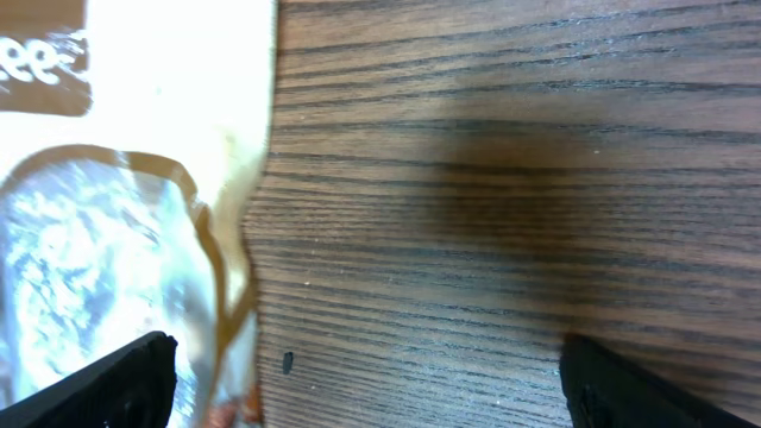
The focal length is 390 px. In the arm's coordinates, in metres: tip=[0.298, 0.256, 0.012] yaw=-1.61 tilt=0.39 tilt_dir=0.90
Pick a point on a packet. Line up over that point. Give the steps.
Packet: pixel (136, 77)
Going straight down, the gripper lands at: (398, 317)
Gap right in the picture ≈ -0.088 m
Gap up in the picture ≈ 0.071 m
Picture right, in the arm's axes = (cos(yaw), sin(yaw)) = (cos(-1.61), sin(-1.61)) = (-0.039, -0.999)
Picture up, in the arm's axes = (-sin(yaw), cos(yaw)) = (0.999, -0.039)
Move = gap right × picture right + gap up × picture up = -0.088 × (-0.039, -0.999) + 0.071 × (0.999, -0.039) = (0.074, 0.085) m
New position = tip + move = (0.298, 0.256) + (0.074, 0.085) = (0.372, 0.341) m
Distance to move = √(0.074² + 0.085²) = 0.113 m
Already lined up (within 0.02 m)? 0.113 ≥ 0.02, so no
